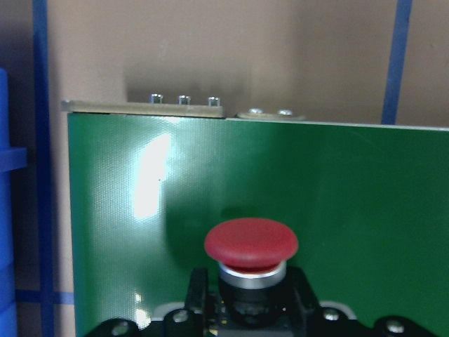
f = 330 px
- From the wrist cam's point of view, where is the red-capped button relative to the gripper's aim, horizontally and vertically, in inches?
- Left by 0.1 inches / up by 1.1 inches.
